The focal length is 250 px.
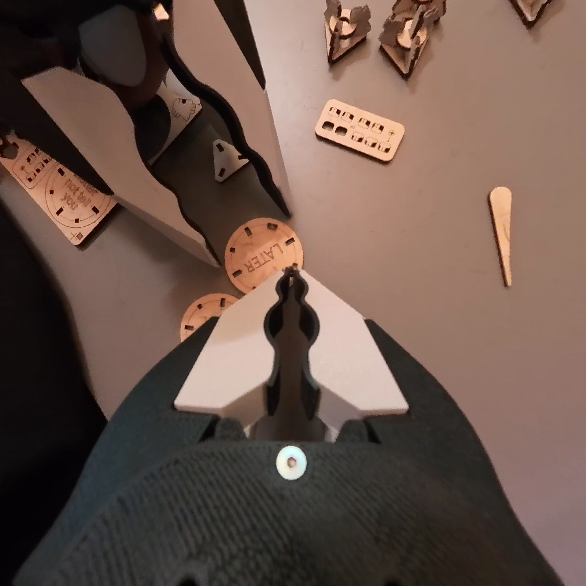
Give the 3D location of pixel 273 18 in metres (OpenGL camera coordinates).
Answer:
(-0.013, 0.189, -0.169)

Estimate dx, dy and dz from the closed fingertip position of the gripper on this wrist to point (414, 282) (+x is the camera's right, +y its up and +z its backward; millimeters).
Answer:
(76, -8, -2)

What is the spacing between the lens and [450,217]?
154 millimetres

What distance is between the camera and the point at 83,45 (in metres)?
0.095

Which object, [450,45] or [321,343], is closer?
[321,343]

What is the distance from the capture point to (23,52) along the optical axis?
80 millimetres

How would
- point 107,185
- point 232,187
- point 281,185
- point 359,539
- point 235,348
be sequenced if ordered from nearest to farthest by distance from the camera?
point 359,539
point 235,348
point 107,185
point 281,185
point 232,187

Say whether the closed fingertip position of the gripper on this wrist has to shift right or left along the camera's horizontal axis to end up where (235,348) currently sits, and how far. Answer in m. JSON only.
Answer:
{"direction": "left", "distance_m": 0.019}

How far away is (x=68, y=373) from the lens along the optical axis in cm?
16.6

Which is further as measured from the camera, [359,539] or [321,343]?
[321,343]

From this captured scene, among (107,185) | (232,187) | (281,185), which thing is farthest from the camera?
(232,187)

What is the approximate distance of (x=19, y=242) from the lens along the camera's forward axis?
0.565 ft

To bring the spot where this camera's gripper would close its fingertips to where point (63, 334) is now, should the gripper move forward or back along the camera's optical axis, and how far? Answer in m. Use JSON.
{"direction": "forward", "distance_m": 0.018}

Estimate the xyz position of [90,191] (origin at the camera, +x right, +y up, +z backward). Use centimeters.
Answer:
(-14.5, 7.3, -17.6)

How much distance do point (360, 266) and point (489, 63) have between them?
0.150m

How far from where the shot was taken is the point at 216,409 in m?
0.064

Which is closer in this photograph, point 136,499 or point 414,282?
point 136,499

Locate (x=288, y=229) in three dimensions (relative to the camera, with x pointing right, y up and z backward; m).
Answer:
(-0.003, 0.042, -0.162)

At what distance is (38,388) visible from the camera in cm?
14.9

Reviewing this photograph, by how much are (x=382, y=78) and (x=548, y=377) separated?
0.212m

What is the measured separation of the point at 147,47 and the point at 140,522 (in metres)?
0.171

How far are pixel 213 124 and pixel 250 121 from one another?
7.1 centimetres

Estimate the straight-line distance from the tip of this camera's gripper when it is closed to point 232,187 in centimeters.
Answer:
7.3

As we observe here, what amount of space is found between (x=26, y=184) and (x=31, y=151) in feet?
0.079

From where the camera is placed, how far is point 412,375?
73mm

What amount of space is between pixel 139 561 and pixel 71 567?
0.010 m

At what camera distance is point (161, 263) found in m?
0.172
